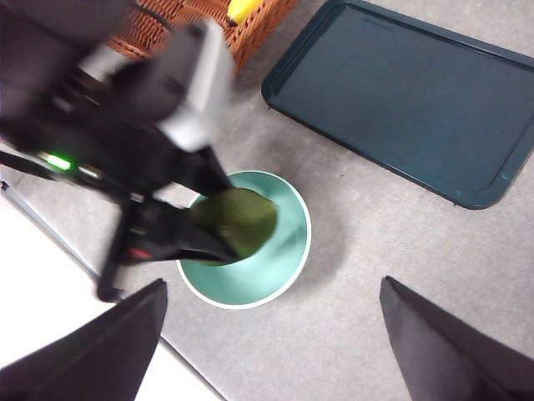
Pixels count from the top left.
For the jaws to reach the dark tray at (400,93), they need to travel 130 millimetres to the right, 34 millimetres up and 295 millimetres forward.
